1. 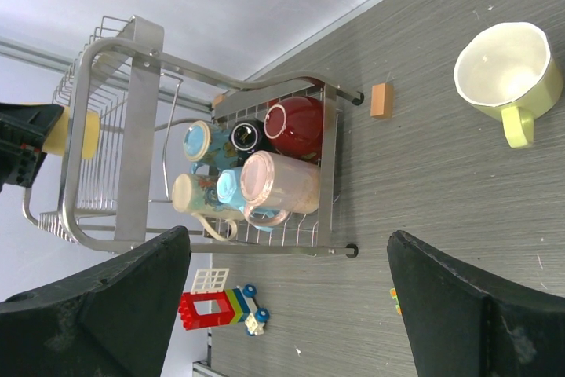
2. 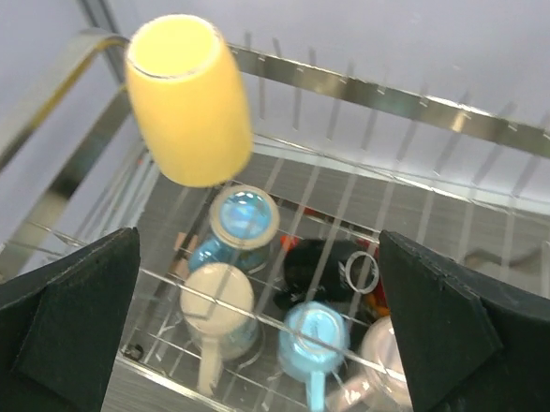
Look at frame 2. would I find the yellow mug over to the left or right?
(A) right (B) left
(B) left
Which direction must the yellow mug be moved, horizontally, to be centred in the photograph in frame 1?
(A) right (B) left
(B) left
